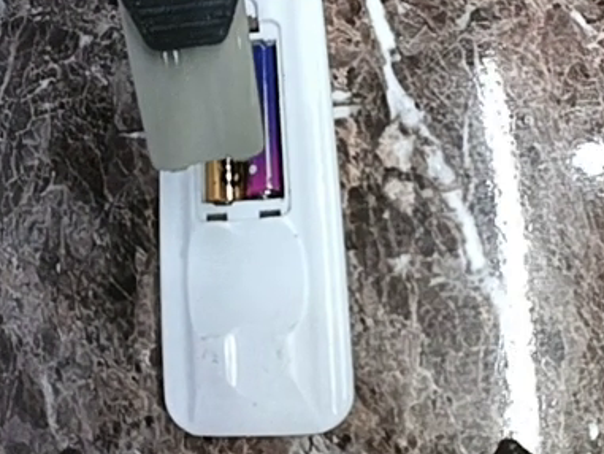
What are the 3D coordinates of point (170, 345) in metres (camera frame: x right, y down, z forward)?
(-0.033, 0.030, 0.135)

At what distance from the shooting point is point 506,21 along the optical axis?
16.3 cm

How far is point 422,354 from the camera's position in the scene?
14.6cm

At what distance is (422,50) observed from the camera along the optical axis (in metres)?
0.163

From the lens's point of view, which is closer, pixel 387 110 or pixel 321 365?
pixel 321 365

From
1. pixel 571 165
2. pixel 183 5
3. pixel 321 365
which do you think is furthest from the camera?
pixel 571 165

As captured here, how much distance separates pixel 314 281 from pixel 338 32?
0.082 m

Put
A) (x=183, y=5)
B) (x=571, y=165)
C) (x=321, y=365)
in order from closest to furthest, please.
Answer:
(x=183, y=5)
(x=321, y=365)
(x=571, y=165)

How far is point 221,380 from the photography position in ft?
0.416

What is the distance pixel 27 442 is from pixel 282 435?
0.276ft

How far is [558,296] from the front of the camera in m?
0.146

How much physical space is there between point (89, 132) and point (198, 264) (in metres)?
0.066

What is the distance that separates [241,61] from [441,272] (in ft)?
0.275

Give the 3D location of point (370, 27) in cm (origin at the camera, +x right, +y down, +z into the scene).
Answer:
(2.2, -6.3, 16.5)

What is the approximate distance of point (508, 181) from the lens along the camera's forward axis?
153 mm

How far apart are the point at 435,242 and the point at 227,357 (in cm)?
6.6

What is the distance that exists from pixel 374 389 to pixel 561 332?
0.057 meters

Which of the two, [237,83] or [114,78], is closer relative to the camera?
[237,83]

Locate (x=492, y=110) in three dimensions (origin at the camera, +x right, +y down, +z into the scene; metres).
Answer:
(0.059, -0.035, 0.158)

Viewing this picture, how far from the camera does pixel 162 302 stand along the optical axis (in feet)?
0.454

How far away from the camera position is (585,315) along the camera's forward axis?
0.475 feet

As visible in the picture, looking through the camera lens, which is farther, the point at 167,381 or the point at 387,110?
the point at 387,110

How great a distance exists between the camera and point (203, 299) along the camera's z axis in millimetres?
131
